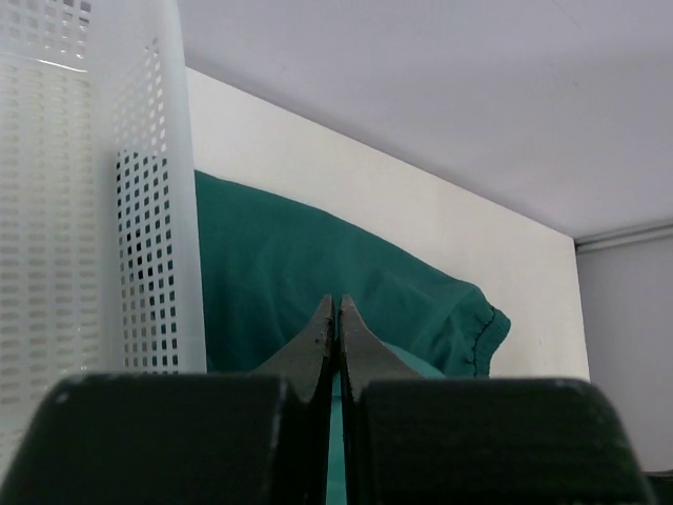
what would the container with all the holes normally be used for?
it's normally used for holding or carrying things like laundry or household items.
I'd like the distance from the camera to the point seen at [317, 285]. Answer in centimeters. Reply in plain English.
That's 43.2cm.
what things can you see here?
there's a white perforated basket, a dark green cloth, a pale surface and the dark gripper fingers.
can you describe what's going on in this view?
the gripper's two dark fingers are at the bottom, pointing at a dark green cloth lying on a pale surface. a white plastic basket with lots of small holes stands on the left. the area at the upper right is plain and greyish.
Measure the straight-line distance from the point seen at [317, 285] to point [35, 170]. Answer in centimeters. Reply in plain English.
About 25.8cm.
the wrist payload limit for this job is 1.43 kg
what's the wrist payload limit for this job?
the wrist payload limit is 1.43 kg.
